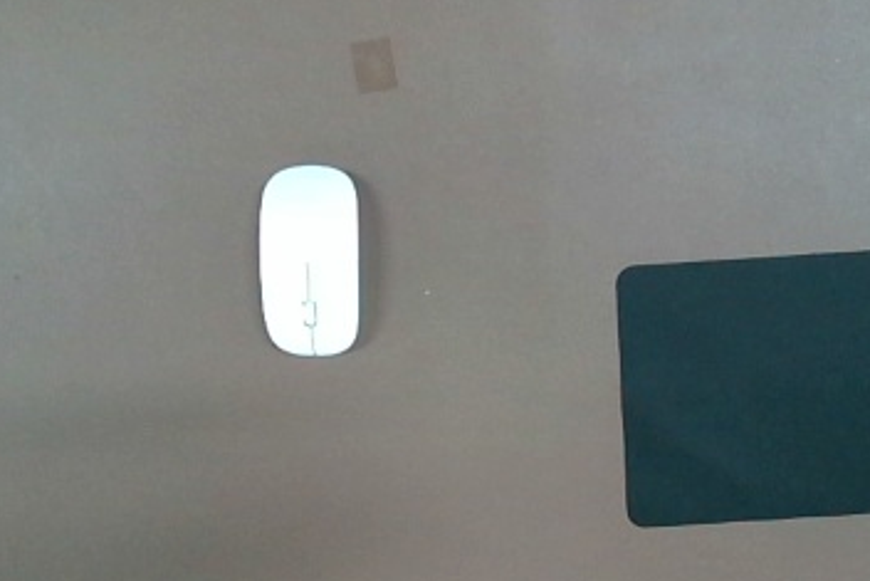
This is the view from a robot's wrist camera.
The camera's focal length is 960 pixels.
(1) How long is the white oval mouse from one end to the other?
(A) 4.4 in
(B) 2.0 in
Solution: A
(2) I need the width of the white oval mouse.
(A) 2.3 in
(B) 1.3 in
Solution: A
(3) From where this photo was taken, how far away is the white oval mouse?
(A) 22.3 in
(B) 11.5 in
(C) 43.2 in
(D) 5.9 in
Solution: A
